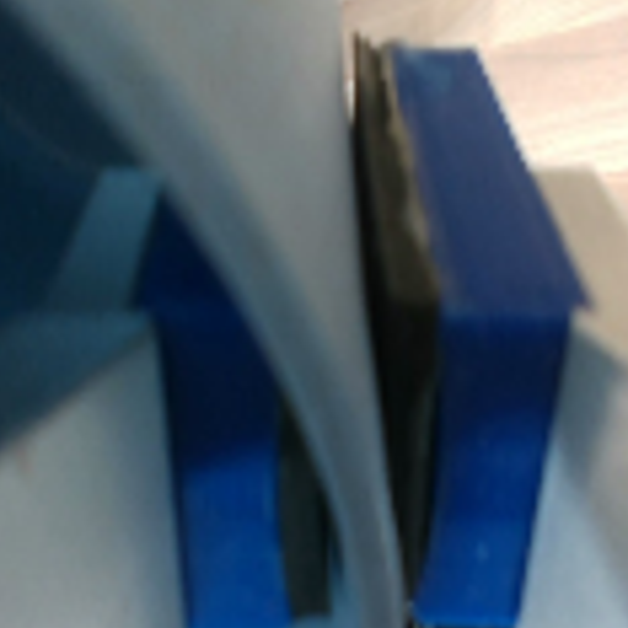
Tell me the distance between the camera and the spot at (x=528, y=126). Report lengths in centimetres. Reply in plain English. Along the camera's viewing axis, the spot at (x=528, y=126) is 40.5 centimeters out.
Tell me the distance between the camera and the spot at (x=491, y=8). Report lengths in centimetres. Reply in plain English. Along the camera's viewing axis, the spot at (x=491, y=8) is 39.4 centimeters out.
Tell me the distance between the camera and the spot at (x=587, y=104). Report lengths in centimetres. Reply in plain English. Along the camera's viewing axis, the spot at (x=587, y=104) is 39.4 centimeters out.
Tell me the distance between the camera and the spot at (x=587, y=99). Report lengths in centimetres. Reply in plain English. Along the camera's viewing axis, the spot at (x=587, y=99) is 39.3 centimeters out.
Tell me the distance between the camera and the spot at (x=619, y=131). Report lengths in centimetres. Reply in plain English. Along the camera's viewing axis, the spot at (x=619, y=131) is 39.3 centimeters out.
